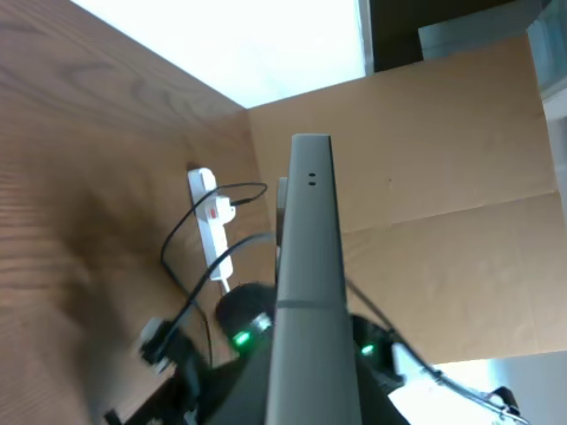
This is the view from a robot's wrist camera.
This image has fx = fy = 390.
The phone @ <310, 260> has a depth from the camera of 8.7cm.
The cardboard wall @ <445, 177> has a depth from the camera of 95.7cm.
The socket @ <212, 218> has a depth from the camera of 70.4cm.
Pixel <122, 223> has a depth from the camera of 52.4cm.
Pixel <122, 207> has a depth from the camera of 53.1cm.
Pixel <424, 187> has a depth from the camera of 97.3cm.
